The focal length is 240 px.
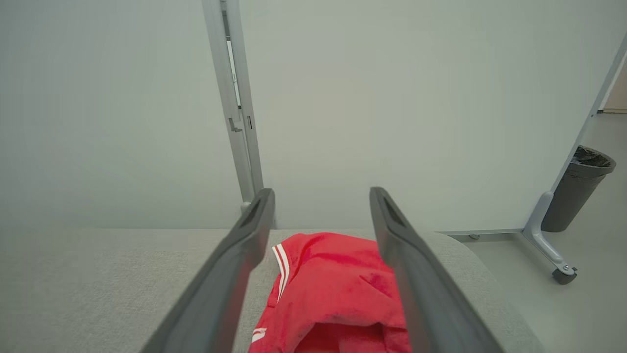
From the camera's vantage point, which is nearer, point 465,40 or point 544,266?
point 465,40

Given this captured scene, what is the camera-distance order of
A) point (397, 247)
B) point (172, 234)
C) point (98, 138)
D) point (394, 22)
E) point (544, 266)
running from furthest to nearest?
point (544, 266) > point (98, 138) > point (394, 22) > point (172, 234) > point (397, 247)

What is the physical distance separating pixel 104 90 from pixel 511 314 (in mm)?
891

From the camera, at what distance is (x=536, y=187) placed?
0.745 meters

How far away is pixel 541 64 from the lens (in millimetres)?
570

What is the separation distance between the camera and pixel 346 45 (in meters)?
0.550

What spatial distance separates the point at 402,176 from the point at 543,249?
62.0 centimetres

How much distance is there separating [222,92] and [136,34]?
217 millimetres

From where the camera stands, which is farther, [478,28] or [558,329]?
[558,329]

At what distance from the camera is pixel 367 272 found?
0.764ft

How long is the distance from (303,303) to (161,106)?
2.004 feet

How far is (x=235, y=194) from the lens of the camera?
0.720m

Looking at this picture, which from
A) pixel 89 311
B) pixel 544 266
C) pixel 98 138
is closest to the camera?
pixel 89 311

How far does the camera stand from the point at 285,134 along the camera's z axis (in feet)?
2.113

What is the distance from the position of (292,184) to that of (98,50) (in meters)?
0.567

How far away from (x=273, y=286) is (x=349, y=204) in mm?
468

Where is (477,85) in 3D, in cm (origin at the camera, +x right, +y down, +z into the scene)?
(41.5, -22.2, 59.3)

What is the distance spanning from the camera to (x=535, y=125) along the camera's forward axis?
64.1 centimetres

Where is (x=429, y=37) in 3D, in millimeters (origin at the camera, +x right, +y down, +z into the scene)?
(268, -313, 545)

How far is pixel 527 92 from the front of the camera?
60.0 cm

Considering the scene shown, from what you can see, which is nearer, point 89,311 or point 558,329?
point 89,311

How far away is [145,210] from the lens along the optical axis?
735 mm

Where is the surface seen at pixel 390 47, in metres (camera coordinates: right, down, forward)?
(0.180, -0.293, 0.554)
